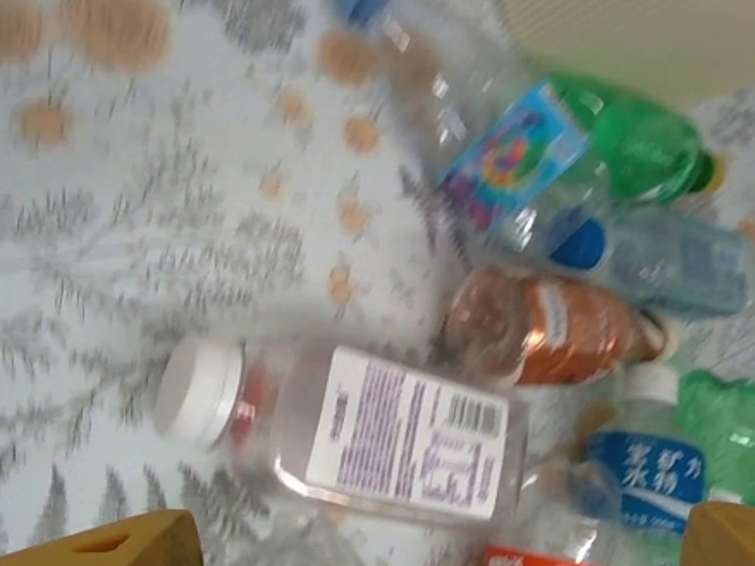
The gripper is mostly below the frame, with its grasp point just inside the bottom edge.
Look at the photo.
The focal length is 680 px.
From the end effector fingertips to the white-capped bottle located at 382,434 it is 7.0 in.
